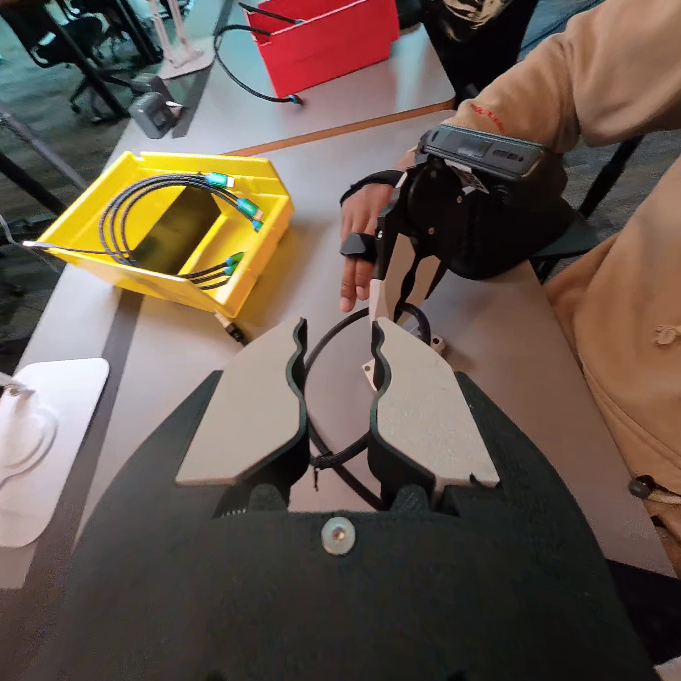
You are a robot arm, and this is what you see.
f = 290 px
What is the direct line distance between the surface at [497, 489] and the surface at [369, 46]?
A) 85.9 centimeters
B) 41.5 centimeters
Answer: A)
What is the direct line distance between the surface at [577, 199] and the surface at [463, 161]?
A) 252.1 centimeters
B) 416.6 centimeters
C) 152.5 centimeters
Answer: C)
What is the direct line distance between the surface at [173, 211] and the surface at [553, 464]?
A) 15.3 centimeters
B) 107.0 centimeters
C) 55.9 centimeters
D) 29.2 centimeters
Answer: C)
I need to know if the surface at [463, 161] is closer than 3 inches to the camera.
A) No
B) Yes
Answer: A)
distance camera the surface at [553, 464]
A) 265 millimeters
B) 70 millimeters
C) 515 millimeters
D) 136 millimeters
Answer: A)
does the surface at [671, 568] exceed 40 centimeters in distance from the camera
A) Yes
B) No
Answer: B)
